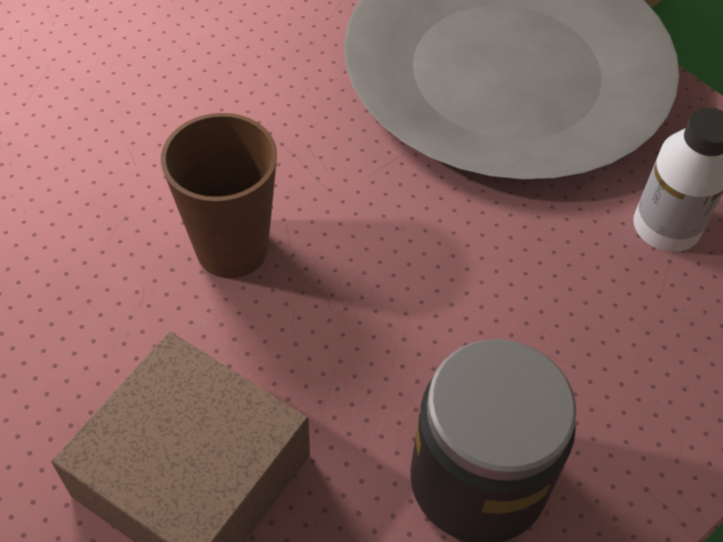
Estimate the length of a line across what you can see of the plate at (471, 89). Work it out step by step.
True size ~ 24.6 cm
Edges: (354, 89), (676, 89)
Apparent size = 676 - 354 = 322 px
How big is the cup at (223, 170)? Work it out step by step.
True size ~ 11.0 cm
Edges: (202, 115), (261, 263)
Apparent size = sqrt((261 - 202)**2 + (263 - 115)**2) = 159 px
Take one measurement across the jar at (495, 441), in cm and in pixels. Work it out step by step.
True size ~ 8.1 cm
Edges: (416, 428), (569, 454)
Apparent size = sqrt((569 - 416)**2 + (454 - 428)**2) = 155 px
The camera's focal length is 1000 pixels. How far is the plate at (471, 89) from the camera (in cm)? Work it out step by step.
Distance = focal length * true size / apparent size = 1000 * 24.6 / 322 = 76.4 cm
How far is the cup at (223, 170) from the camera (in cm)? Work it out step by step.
Distance = focal length * true size / apparent size = 1000 * 11.0 / 159 = 69.2 cm
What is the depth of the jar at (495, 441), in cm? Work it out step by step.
Distance = focal length * true size / apparent size = 1000 * 8.1 / 155 = 52.3 cm
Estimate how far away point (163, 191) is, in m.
0.722
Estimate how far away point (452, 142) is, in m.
0.739
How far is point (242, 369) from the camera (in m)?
0.641
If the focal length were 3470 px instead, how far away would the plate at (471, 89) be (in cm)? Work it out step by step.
Distance = focal length * true size / apparent size = 3470 * 24.6 / 322 = 265.1 cm
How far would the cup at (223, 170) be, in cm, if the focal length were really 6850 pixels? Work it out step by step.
Distance = focal length * true size / apparent size = 6850 * 11.0 / 159 = 473.9 cm
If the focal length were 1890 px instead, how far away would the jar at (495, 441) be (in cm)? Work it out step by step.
Distance = focal length * true size / apparent size = 1890 * 8.1 / 155 = 98.8 cm
